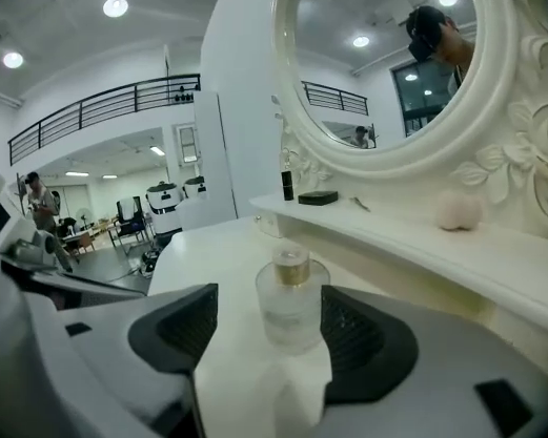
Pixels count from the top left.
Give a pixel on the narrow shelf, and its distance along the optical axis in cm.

(388, 234), 15.2 cm

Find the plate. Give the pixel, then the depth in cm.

I can't spot any plate.

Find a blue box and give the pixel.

I don't see a blue box.

